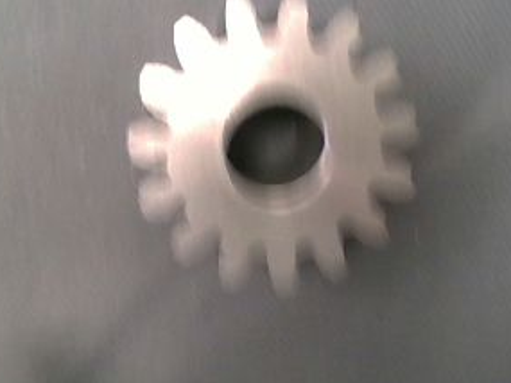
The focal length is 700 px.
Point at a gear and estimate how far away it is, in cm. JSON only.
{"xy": [246, 74], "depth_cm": 9.8}
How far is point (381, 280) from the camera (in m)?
0.131
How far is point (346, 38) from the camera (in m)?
0.099
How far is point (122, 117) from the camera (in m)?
0.121
